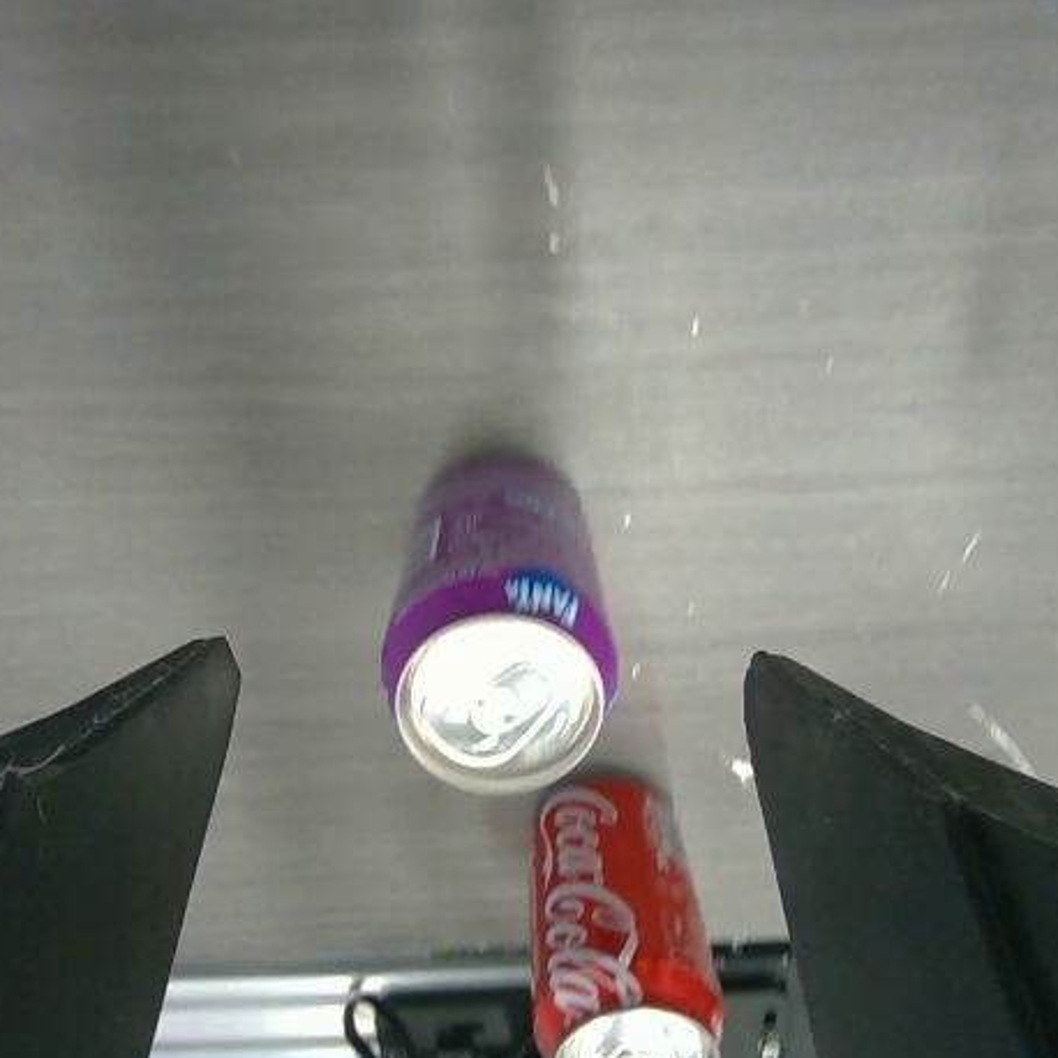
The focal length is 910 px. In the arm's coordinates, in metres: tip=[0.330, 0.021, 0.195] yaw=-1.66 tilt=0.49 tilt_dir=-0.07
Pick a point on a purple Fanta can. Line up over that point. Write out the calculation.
Purple Fanta can: pixel (497, 645)
Where the gripper would land: (499, 405)
Offset right in the picture ≈ 0.001 m
Offset up in the picture ≈ -0.036 m
Picture right, in the arm's axes = (cos(yaw), sin(yaw)) = (cos(-1.66), sin(-1.66)) = (-0.089, -0.996)
Picture up, in the arm's axes = (-sin(yaw), cos(yaw)) = (0.996, -0.089)
Move = offset right × picture right + offset up × picture up = 0.001 × (-0.089, -0.996) + (-0.036) × (0.996, -0.089) = (-0.036, 0.002) m
Goal = tip + move = (0.330, 0.021) + (-0.036, 0.002) = (0.294, 0.023) m
Distance to move = √((-0.036)² + 0.002²) = 0.036 m
Lined up already (within 0.02 m)? 0.036 ≥ 0.02, so no
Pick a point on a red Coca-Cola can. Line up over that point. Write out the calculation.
Red Coca-Cola can: pixel (627, 992)
Where the gripper would land: (499, 405)
Offset right in the picture ≈ 0.043 m
Offset up in the picture ≈ -0.164 m
Picture right, in the arm's axes = (cos(yaw), sin(yaw)) = (cos(-1.66), sin(-1.66)) = (-0.089, -0.996)
Picture up, in the arm's axes = (-sin(yaw), cos(yaw)) = (0.996, -0.089)
Move = offset right × picture right + offset up × picture up = 0.043 × (-0.089, -0.996) + (-0.164) × (0.996, -0.089) = (-0.167, -0.028) m
Goal = tip + move = (0.330, 0.021) + (-0.167, -0.028) = (0.163, -0.007) m
Distance to move = √((-0.167)² + (-0.028)²) = 0.169 m
Lined up already (within 0.02 m)? 0.169 ≥ 0.02, so no
